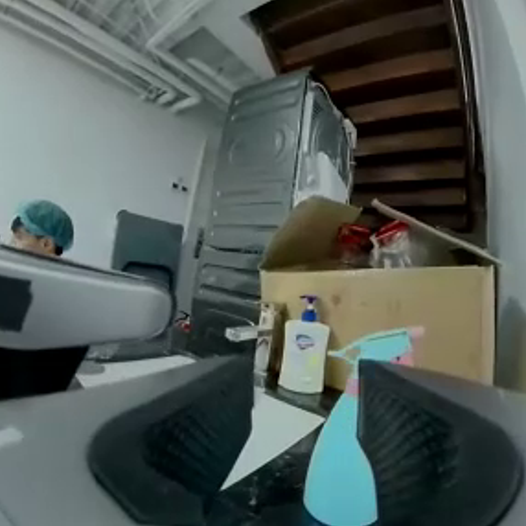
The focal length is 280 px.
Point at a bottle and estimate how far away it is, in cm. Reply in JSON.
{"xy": [304, 357], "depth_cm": 52.7}
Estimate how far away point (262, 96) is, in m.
1.255
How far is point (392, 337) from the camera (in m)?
0.246
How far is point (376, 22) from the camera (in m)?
1.499
